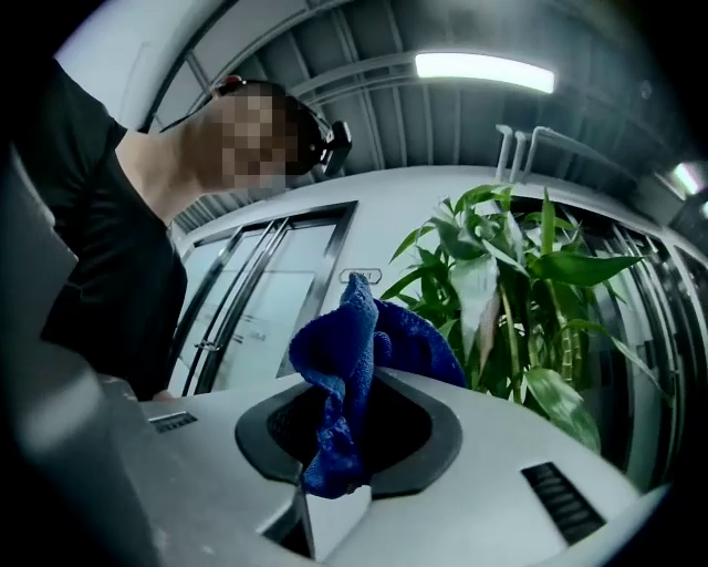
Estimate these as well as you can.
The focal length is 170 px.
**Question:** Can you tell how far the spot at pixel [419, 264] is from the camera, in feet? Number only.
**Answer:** 1.3

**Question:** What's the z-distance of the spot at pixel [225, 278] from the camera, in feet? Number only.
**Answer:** 5.4

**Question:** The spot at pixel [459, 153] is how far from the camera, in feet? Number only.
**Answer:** 4.5

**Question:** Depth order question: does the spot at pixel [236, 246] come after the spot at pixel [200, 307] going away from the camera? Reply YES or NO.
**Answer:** YES

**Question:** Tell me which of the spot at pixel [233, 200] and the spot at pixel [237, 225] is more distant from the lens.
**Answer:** spot at pixel [233, 200]

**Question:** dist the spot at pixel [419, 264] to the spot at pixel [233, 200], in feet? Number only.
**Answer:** 12.5

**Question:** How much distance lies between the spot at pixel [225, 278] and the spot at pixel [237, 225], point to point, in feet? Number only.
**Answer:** 3.6

